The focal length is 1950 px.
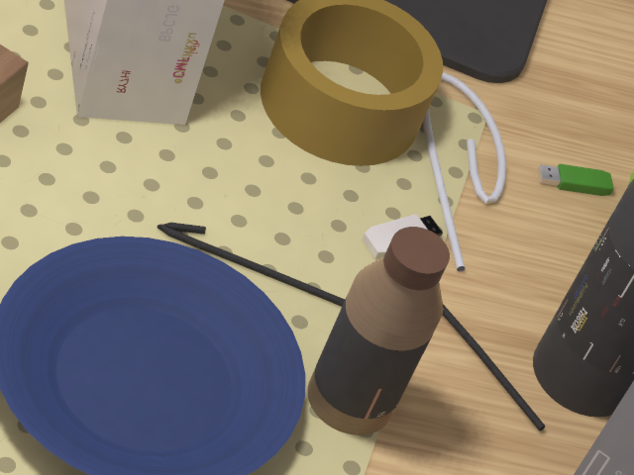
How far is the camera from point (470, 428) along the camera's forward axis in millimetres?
1052

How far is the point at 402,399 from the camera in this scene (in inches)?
41.45

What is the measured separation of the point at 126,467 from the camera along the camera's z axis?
0.957m

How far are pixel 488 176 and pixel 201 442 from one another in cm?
29.2

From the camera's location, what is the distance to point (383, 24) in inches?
46.78

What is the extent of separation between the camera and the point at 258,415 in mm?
1003

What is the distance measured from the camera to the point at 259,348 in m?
1.031

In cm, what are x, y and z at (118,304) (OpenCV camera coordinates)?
(-10.5, 3.5, 103.5)

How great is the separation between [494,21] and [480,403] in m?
0.310

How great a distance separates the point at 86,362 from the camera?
1.005m

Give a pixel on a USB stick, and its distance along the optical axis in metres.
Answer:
(577, 179), 1.194 metres

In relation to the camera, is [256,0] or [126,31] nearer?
[126,31]

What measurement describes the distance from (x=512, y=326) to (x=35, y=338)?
27.9cm

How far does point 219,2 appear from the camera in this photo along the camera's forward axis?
1.073m

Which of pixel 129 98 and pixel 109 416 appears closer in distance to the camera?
pixel 109 416

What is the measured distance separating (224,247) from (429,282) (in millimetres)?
175

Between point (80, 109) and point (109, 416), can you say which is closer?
point (109, 416)

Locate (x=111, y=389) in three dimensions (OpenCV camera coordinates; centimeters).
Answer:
(-10.5, 7.8, 99.8)
